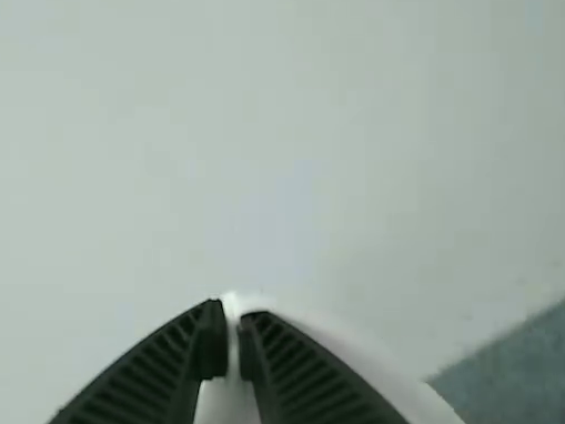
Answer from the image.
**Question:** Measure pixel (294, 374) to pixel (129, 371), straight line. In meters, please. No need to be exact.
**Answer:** Around 0.03 m

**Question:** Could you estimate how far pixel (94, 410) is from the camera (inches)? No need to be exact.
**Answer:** Around 3 in

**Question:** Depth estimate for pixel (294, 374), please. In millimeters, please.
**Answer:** Around 102 mm

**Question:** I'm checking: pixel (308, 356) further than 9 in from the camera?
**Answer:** No

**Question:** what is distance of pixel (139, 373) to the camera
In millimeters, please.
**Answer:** Around 98 mm

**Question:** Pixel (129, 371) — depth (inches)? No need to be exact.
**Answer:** Around 4 in

